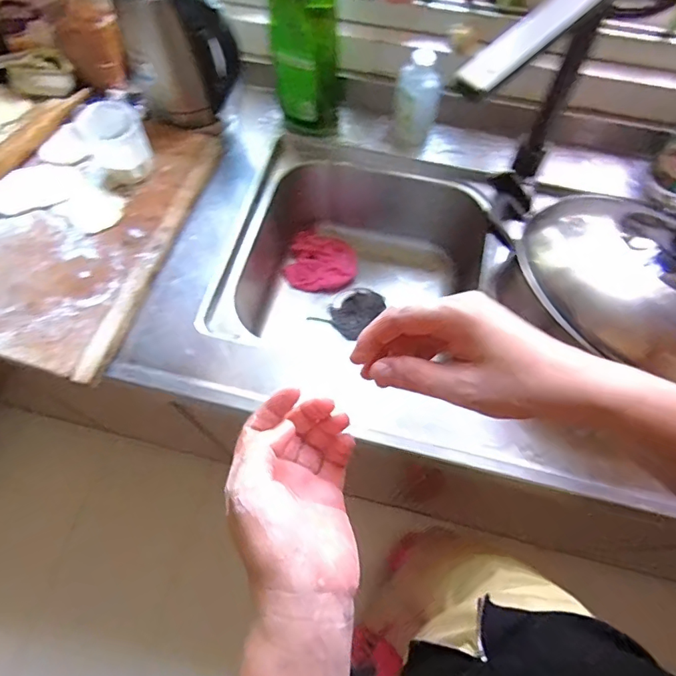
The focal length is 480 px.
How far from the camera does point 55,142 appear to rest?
74.6 centimetres

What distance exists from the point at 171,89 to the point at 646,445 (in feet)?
2.542

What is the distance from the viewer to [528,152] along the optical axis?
667mm

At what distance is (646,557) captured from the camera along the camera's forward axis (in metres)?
0.919

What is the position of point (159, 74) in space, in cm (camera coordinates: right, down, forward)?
(-26.6, -39.4, 72.3)

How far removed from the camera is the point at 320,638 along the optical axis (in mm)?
250

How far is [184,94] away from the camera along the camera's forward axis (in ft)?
2.462

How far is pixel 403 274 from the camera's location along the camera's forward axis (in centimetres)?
95.4

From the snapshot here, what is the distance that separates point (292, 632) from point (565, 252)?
535 millimetres

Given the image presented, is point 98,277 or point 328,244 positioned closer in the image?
point 98,277

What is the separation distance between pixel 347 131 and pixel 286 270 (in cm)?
27.0

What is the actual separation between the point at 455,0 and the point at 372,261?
1.435 ft

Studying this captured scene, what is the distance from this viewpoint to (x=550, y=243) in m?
0.617

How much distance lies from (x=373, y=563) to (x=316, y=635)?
3.282 feet

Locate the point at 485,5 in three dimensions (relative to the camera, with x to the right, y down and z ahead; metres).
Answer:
(0.219, -0.496, 0.721)

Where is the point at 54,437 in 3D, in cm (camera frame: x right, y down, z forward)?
(-87.4, 30.6, 149.2)

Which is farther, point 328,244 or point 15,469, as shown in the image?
point 15,469

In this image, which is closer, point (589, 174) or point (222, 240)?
point (222, 240)

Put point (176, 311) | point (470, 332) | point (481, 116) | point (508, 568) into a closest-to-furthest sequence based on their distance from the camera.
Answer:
point (470, 332)
point (508, 568)
point (176, 311)
point (481, 116)

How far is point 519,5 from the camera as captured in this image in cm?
70.3

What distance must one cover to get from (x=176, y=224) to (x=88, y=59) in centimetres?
37.8

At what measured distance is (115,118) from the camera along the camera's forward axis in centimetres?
71.3

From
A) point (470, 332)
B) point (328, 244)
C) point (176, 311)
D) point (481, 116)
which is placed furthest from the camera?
point (328, 244)
